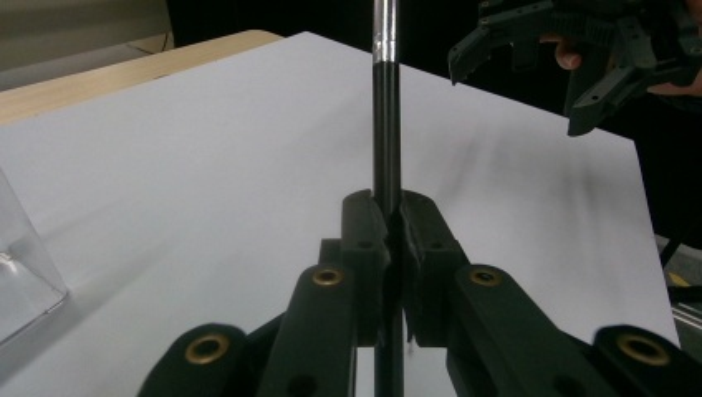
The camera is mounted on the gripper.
larger camera distance point <214, 28> or point <222, 237> = point <214, 28>
depth to point <383, 182> = 10.4cm
measured distance point <75, 20> to point <222, 237> = 165.1cm
point <307, 205> range from camera = 27.3cm
point <548, 253>–point <307, 205> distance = 19.0cm
point <75, 20> distance to camera = 136.6cm
